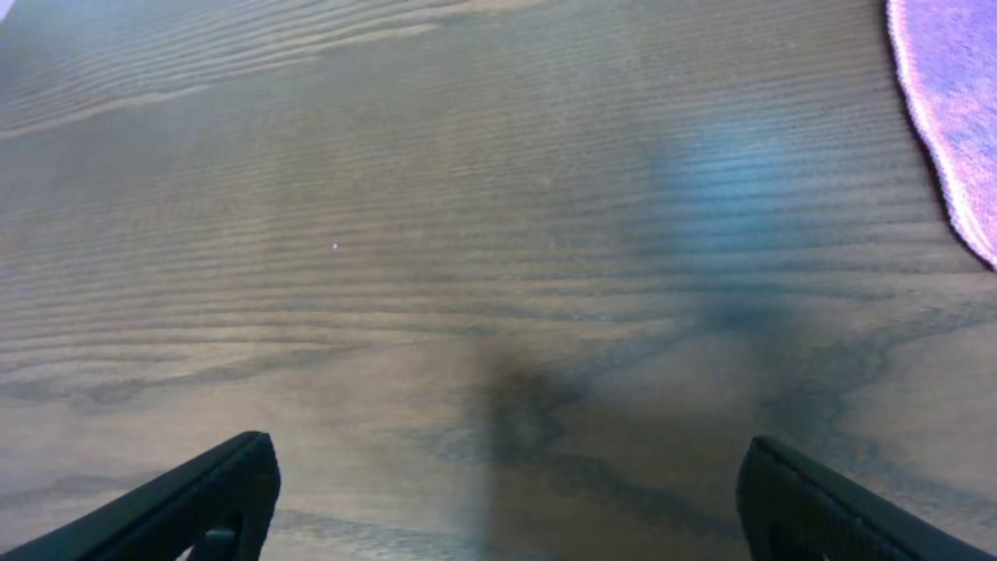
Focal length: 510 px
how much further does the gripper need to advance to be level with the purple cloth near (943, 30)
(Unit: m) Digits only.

0.137

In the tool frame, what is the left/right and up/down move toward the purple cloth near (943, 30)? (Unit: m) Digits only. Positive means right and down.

0.164, -0.074

